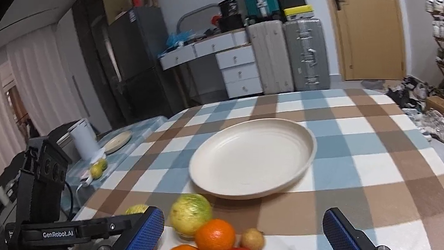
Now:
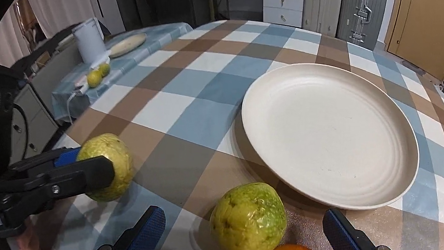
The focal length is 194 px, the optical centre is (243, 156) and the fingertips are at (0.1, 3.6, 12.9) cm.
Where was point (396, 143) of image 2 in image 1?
[304, 148]
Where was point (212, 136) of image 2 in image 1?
[178, 187]
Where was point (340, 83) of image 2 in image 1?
[259, 129]
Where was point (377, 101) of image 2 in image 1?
[288, 129]
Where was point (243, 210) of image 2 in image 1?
[180, 202]
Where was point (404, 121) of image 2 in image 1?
[307, 134]
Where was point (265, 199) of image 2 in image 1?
[192, 197]
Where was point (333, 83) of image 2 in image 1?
[254, 131]
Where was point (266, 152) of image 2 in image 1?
[205, 185]
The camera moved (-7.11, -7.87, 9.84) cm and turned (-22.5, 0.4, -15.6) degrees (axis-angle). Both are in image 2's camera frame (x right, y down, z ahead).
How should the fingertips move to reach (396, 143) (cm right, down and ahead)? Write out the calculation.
In image 1: (304, 148)
Lens distortion: too large to triangulate
Estimated depth ≈ 17.2 cm
Right of the camera ≈ 17.8 cm
Down from the camera ≈ -1.5 cm
Offset = (right, down, depth) - fingertips = (17.8, -1.5, 17.2) - (0.1, 3.6, 12.9) = (17.7, -5.1, 4.3) cm
Would closing now pinch that exact spot? no
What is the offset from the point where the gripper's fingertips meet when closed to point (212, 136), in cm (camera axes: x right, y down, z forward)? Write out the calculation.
In image 1: (178, 187)
Lens distortion: small
With the camera's turn undone = (178, 187) rotated by (22.5, -0.4, 15.6) degrees = (179, 91)
Disparity in y = 91 - 136 = -45 px
Pixels from centre = 91 - 156 = -65 px
Depth = (focal length * move down - pixels from centre * move ahead) / disparity = (194 * (-7.87) - (-65) * 9.84) / (-45) = (-1526.78 - (-639.6)) / (-45) = -887.18 / (-45) = 19.7 cm
Right of the camera = (x - centre x) * depth / focal length = (212 - 243) * 19.7 / 194 = -3.1 cm
Down from the camera = (y - centre y) * depth / focal length = (136 - 156) * 19.7 / 194 = -2.0 cm
Offset = (right, down, depth) - fingertips = (-3.1, -2.0, 19.7) - (0.1, 3.6, 12.9) = (-3.2, -5.6, 6.8) cm
Would closing now pinch that exact spot? no
